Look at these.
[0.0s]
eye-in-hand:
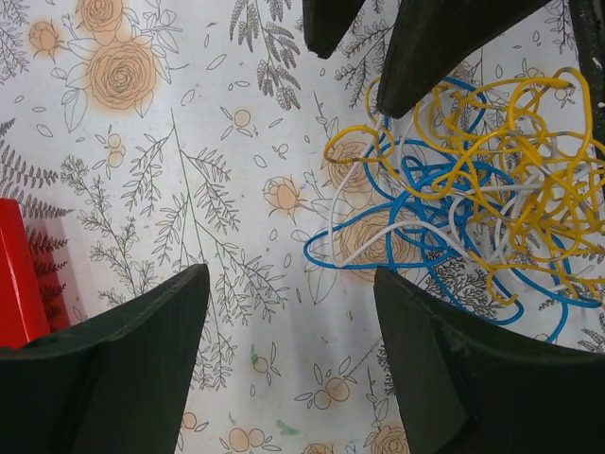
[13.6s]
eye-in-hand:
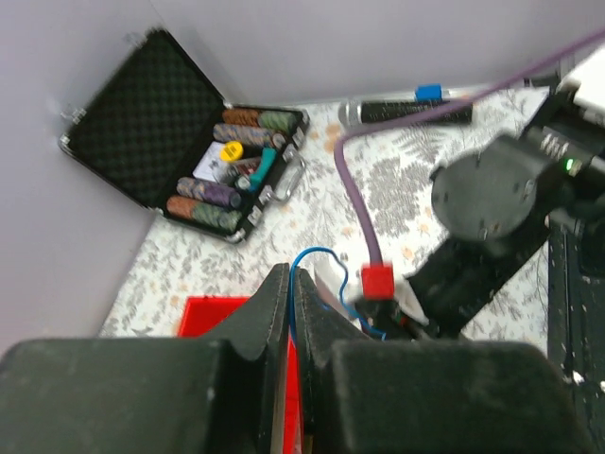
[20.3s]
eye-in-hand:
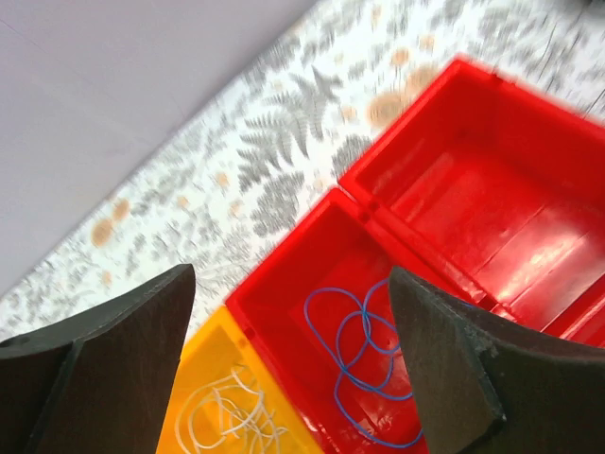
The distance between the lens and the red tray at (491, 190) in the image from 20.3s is 28.6 cm.
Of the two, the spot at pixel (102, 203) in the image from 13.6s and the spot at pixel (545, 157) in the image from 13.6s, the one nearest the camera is the spot at pixel (545, 157) in the image from 13.6s.
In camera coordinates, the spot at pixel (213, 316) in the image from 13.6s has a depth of 57.2 cm.
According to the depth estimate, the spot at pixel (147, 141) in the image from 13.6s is 71.6 cm from the camera.
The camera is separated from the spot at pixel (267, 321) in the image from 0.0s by 19.6 cm.
